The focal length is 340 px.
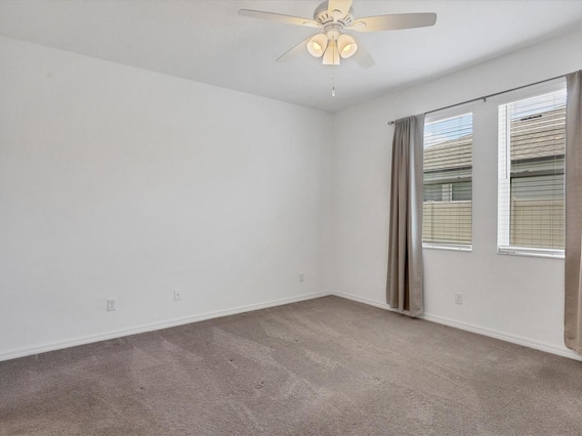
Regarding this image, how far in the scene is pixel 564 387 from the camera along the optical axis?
7.70ft

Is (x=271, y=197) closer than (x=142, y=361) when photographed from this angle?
No

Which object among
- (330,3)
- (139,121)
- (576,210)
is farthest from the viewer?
(139,121)

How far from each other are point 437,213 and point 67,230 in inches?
148

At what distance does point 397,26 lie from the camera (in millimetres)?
2090

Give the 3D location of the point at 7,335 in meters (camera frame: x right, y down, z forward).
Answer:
(-2.36, 0.98, 2.80)

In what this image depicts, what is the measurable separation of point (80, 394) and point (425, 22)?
3.22 meters

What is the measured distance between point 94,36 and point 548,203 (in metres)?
4.17

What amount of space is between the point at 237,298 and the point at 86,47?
299 centimetres

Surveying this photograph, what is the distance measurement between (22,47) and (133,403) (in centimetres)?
303

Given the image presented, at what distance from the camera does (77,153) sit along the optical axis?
10.2 feet

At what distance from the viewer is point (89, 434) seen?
185 centimetres

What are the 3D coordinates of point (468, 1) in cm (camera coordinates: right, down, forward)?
(124, -151, 237)

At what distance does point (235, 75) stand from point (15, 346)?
323 centimetres

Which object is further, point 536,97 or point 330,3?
point 536,97

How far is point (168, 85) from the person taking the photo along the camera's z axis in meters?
3.62

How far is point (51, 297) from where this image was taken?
118 inches

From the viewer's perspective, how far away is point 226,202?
13.3ft

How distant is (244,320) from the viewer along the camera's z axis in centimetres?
382

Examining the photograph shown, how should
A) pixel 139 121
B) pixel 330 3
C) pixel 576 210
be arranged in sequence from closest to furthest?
pixel 330 3 < pixel 576 210 < pixel 139 121

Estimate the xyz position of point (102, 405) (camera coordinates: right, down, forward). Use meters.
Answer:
(-1.18, 1.18, 2.12)

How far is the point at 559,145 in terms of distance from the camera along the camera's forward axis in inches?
117

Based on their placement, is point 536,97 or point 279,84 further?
point 279,84
